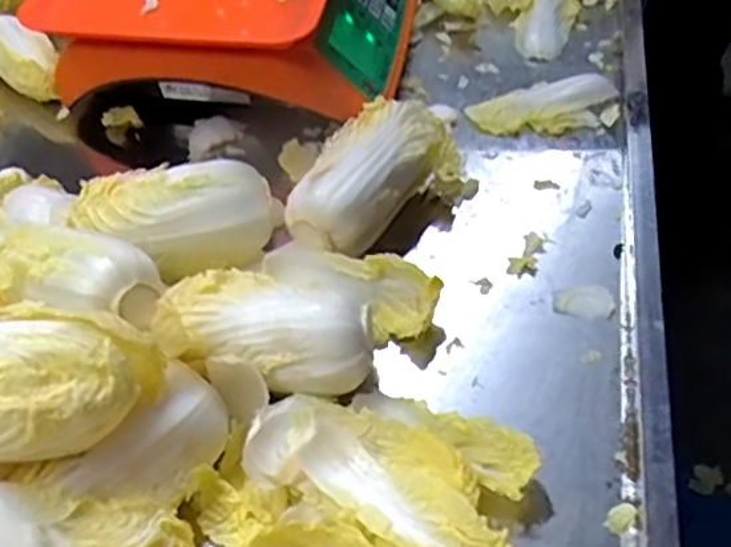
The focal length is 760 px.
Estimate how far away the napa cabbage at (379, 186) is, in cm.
57.9
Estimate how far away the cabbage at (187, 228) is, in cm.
54.8
